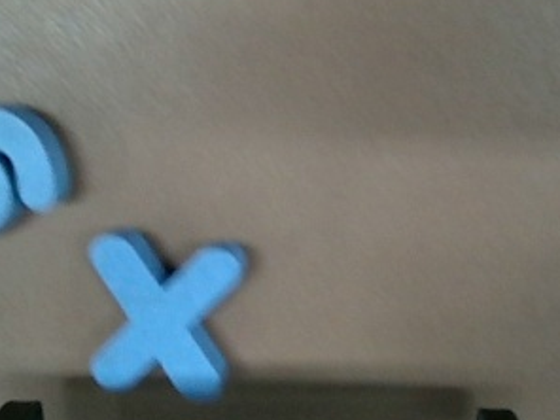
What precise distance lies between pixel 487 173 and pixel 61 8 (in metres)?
0.088

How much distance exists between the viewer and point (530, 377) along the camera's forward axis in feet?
0.494

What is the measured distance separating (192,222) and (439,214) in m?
0.049

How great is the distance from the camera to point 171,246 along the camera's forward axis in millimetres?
150

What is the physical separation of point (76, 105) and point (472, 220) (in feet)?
0.266

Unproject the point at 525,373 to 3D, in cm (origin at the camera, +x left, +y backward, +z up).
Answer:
(-5.0, -15.0, -3.3)

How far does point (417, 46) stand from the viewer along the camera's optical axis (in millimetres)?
136

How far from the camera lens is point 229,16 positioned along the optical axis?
0.452 ft

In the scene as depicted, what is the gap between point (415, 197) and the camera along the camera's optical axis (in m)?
0.143

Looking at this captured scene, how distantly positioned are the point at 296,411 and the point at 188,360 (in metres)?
0.026

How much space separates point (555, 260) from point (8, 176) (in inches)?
4.24

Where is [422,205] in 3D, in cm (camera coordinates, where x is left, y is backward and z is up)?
(-2.8, -14.4, 0.1)

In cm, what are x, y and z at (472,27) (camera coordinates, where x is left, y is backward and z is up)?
(-3.6, -13.5, 3.4)

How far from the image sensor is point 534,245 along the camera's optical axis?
14.4cm

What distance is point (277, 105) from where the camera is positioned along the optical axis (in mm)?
141

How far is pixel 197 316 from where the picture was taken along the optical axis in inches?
5.75

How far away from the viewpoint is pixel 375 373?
153 mm

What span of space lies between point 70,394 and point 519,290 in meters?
0.096
